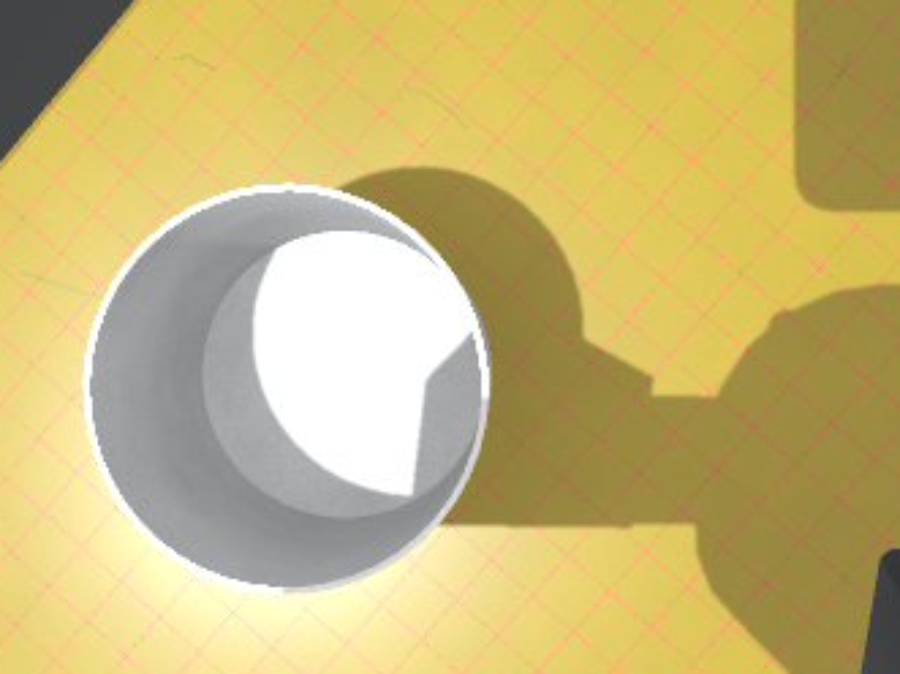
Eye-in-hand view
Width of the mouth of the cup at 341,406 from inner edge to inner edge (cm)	6
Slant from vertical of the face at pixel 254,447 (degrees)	90
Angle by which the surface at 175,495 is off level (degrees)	89
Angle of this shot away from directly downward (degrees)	3
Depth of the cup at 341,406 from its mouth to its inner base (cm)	6
